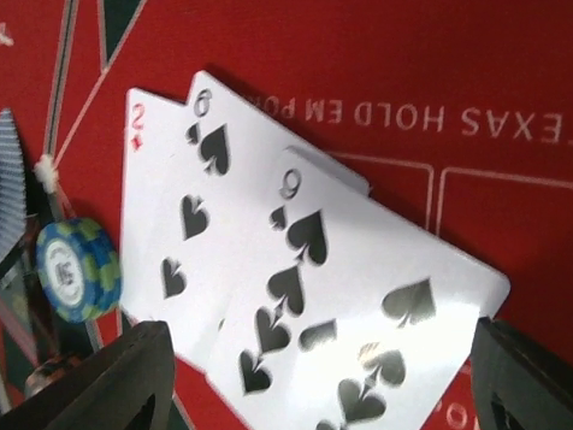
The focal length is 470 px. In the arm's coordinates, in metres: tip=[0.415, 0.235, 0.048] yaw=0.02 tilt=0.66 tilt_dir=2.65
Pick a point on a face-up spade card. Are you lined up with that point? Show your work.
Face-up spade card: pixel (355, 310)
Spot straight below the gripper: (372, 311)
Gap right in the picture ≈ -0.005 m
Gap up in the picture ≈ -0.001 m
Picture right, in the arm's axes = (cos(yaw), sin(yaw)) = (cos(0.02), sin(0.02)) = (1.000, 0.020)
Picture up, in the arm's axes = (-sin(yaw), cos(yaw)) = (-0.020, 1.000)
Move = gap right · picture right + gap up · picture up = -0.005 · (1.000, 0.020) + (-0.001) · (-0.020, 1.000) = (-0.005, -0.001) m
Target = tip + move = (0.415, 0.235) + (-0.005, -0.001) = (0.410, 0.234) m
Length of the move = √((-0.005)² + (-0.001)²) = 0.005 m
Lined up (within 0.02 m)? 0.005 < 0.02, so yes
